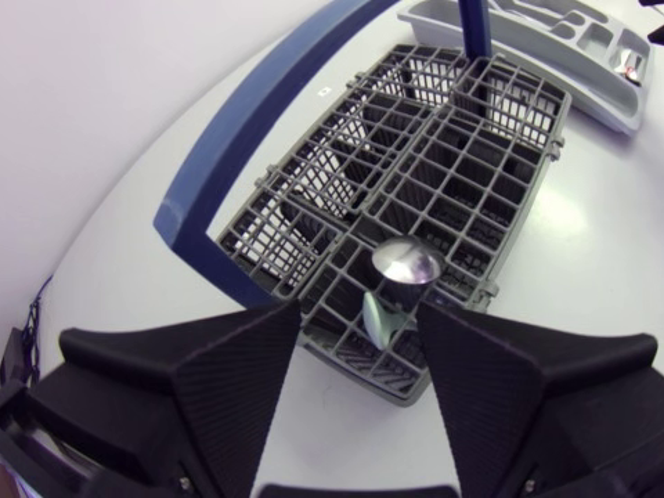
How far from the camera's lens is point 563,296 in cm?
20.6

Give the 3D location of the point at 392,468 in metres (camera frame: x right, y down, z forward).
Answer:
(0.043, 0.176, 0.203)

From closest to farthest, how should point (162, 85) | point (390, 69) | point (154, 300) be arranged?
point (390, 69) → point (154, 300) → point (162, 85)

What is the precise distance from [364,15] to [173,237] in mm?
92

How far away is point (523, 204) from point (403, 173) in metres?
0.067

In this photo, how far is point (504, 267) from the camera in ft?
0.771

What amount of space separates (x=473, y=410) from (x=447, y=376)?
17 millimetres

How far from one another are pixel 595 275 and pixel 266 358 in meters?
0.269

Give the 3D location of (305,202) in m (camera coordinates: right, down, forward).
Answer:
(-0.016, -0.027, 0.182)

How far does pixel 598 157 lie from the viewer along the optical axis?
0.232m

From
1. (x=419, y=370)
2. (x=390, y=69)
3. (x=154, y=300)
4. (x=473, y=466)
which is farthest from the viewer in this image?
(x=154, y=300)

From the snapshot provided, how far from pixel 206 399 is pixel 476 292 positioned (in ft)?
0.375

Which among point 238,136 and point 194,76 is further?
point 194,76

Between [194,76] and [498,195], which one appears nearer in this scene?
[498,195]

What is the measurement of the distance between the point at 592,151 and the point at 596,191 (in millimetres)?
53

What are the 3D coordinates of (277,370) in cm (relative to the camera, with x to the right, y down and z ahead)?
(-1.7, 3.7, 9.1)

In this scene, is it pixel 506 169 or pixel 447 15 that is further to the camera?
pixel 447 15

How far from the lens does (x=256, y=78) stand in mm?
81

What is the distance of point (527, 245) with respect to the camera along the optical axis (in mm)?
234

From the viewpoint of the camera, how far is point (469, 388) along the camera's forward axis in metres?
0.067

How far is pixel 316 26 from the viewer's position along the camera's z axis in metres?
0.082

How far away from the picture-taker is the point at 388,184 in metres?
0.165

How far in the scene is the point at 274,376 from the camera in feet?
0.292
